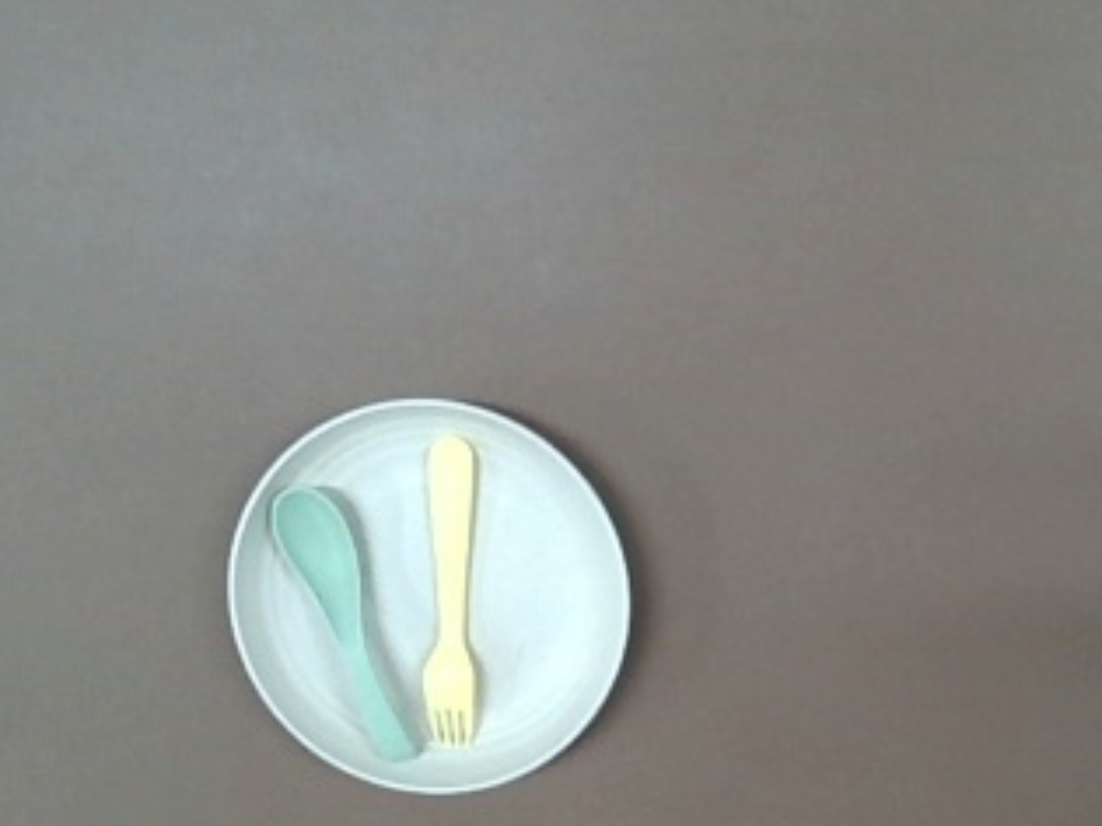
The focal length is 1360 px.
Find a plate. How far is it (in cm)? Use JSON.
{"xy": [547, 540], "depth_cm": 67.7}
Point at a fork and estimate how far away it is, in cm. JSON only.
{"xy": [453, 680], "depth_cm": 68.5}
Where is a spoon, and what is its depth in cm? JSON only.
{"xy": [313, 533], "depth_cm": 67.4}
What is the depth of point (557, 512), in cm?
67.4
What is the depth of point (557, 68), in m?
0.640
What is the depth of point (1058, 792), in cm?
69.0
